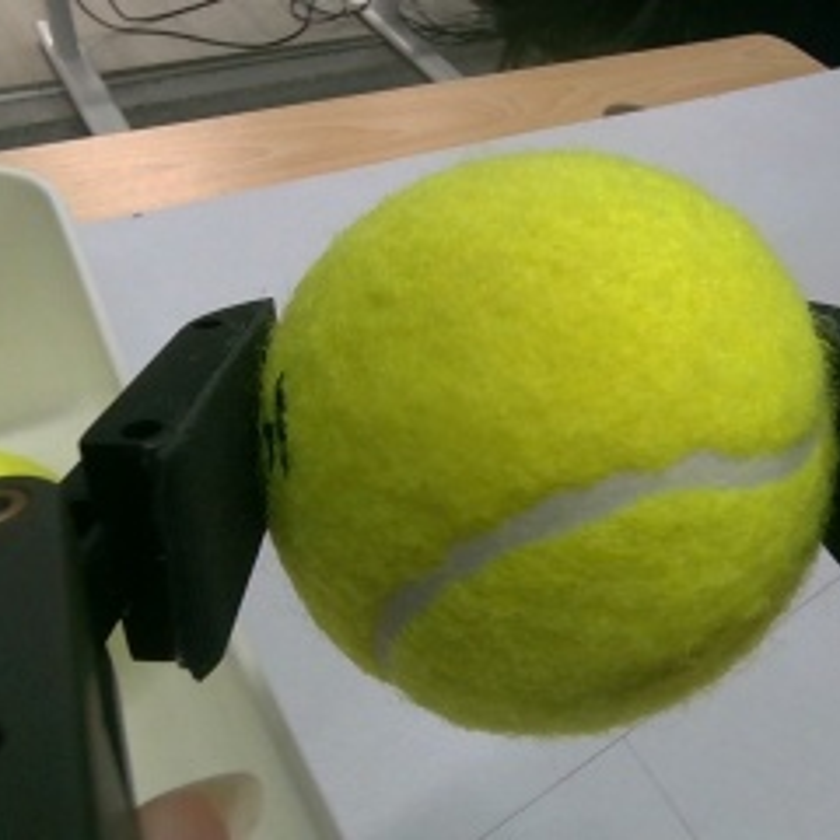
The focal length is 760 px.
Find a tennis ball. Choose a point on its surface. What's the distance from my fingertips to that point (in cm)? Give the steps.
Where the fingertips would meet: at (516, 387), depth ≈ 10.8 cm
Tennis ball: at (547, 411), depth ≈ 5.8 cm
Forward = object depth − fingertip depth = 5.8 − 10.8 = -5.0 cm
Right of the fingertips ≈ 0.0 cm
Down from the fingertips ≈ 0.4 cm
Total distance = √(forward² + right² + down²) = √((-5.0)² + 0.0² + 0.4²) = 5.0 cm
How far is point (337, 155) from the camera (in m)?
0.448
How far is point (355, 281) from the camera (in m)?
0.066
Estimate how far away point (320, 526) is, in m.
0.068
